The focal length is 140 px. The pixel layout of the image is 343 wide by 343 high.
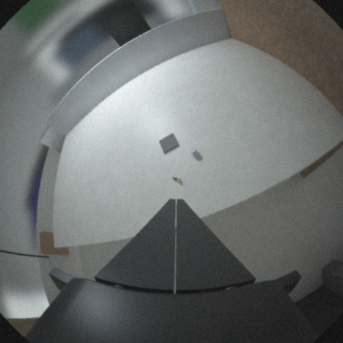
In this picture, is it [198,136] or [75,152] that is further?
[75,152]

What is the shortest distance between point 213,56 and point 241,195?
84.5cm

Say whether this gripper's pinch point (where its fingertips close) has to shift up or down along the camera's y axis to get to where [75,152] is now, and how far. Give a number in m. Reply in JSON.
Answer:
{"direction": "up", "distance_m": 0.181}

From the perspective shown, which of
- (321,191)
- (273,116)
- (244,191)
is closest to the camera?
(244,191)

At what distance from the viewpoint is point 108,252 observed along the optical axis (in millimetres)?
1169

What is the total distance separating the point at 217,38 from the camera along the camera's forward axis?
2.283ft

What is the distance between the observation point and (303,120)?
1.033ft

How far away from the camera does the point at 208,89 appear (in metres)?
0.532

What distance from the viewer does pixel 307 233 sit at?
0.575 meters

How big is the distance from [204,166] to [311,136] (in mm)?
414

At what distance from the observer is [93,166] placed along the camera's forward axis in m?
0.666

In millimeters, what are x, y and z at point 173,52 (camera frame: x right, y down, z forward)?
(12, -909, 785)

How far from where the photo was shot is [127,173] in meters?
0.540

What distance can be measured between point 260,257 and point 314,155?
783 mm

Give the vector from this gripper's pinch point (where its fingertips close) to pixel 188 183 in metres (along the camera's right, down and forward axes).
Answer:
(0.048, -0.002, 0.268)

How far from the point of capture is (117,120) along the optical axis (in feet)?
2.386

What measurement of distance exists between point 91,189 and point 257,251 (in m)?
1.102

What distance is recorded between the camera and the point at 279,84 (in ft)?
1.293

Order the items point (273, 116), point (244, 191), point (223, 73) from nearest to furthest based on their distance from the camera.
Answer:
point (244, 191) → point (273, 116) → point (223, 73)

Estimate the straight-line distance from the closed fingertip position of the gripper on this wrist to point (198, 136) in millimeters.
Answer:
364

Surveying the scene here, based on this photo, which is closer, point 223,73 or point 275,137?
point 275,137

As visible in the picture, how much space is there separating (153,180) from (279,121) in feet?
1.639

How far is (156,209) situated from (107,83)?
1048mm

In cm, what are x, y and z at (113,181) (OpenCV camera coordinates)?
(-24.9, 4.6, 55.7)

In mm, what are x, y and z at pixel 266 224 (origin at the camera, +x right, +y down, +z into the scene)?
(659, 369, 755)

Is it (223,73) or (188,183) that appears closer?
(188,183)
